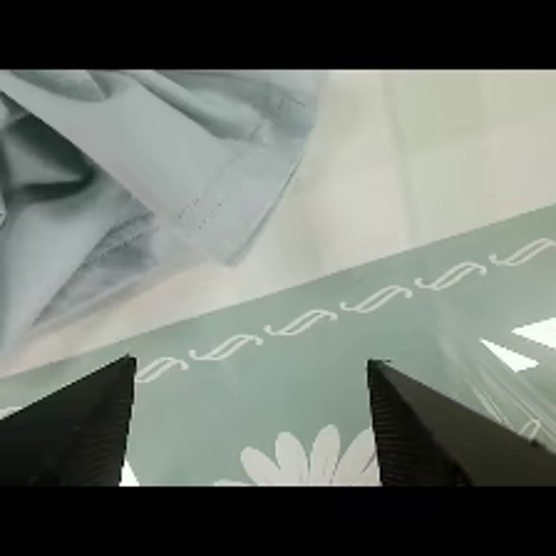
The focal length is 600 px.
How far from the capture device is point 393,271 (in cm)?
26.1

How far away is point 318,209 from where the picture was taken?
247 millimetres

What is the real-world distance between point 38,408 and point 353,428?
0.215m

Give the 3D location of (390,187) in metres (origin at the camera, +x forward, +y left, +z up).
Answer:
(0.247, -0.055, 0.042)

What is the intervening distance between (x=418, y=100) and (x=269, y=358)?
0.412 feet

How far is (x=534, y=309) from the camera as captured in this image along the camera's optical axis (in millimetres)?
276

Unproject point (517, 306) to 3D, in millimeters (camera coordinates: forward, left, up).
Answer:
(275, -119, -9)

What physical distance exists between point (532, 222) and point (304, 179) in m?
0.104

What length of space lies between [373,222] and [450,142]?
1.74 inches

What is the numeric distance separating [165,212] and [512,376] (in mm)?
183

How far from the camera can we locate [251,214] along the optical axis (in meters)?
0.244

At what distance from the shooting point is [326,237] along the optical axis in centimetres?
25.2

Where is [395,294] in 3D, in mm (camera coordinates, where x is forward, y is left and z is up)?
(265, -61, -3)

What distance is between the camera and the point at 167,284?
0.250 metres

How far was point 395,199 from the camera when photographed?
24.9 centimetres

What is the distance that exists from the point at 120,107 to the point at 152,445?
0.495ft

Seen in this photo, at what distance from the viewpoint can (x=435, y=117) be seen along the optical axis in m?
0.239

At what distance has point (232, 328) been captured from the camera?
26.1 cm
